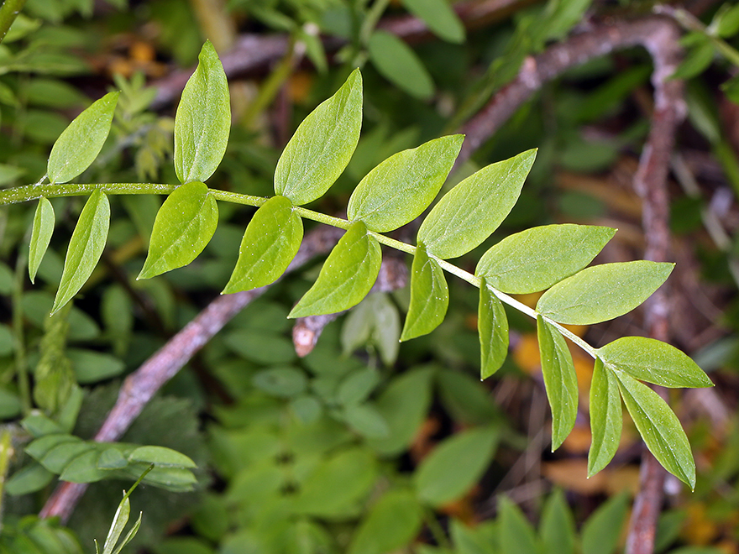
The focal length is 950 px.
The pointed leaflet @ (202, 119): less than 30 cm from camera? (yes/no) yes
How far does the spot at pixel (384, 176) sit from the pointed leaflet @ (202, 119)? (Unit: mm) 39 mm
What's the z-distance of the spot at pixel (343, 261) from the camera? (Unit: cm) 18.7 cm
